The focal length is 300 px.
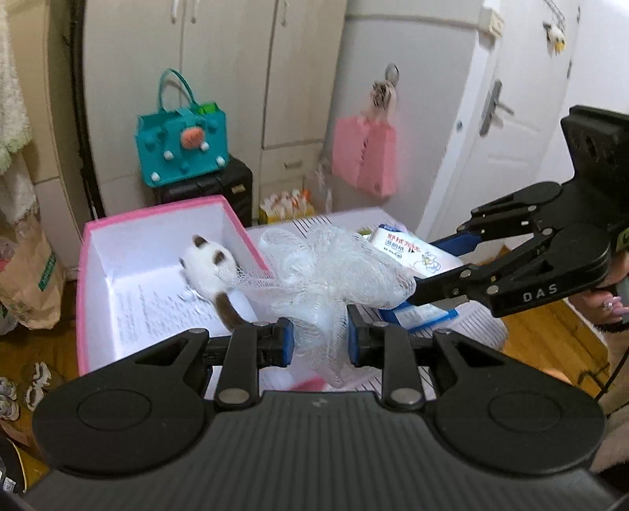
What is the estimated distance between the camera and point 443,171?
90.1 cm

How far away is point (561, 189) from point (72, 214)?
4.484ft

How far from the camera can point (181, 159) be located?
0.802 meters

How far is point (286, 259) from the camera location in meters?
0.141

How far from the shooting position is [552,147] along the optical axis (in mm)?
1180

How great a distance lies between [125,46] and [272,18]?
530mm

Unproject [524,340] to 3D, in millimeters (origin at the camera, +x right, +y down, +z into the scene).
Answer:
(1054, 496, 1160)

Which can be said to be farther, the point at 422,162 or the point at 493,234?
the point at 422,162

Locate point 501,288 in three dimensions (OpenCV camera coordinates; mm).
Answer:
(98, 24, 133)

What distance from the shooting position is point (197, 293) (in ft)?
1.219

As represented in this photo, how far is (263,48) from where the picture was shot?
89.8 centimetres

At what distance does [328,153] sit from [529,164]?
1060mm

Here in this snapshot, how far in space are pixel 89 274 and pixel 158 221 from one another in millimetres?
119

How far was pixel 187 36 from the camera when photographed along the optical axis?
27.97 inches

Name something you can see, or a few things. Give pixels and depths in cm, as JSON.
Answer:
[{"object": "teal bag", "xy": [183, 147], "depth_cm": 78.5}, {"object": "pink box", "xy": [157, 220], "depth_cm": 34.5}]

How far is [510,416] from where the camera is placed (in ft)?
0.138

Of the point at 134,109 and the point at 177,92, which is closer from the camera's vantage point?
the point at 134,109

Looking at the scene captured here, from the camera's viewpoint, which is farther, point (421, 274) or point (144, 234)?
point (144, 234)
